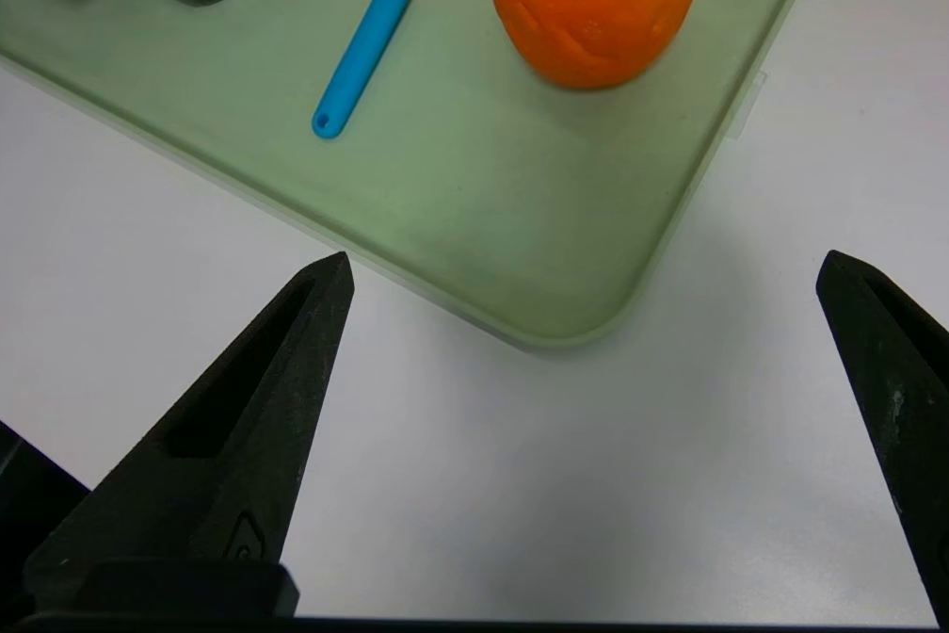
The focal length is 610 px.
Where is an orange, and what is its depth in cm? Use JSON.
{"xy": [589, 8], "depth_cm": 19.3}
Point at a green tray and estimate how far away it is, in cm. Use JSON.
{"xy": [498, 182], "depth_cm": 25.1}
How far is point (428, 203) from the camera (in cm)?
25.5
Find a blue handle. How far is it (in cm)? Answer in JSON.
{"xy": [372, 36], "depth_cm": 26.6}
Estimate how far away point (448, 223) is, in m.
0.25
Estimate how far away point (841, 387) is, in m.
0.21
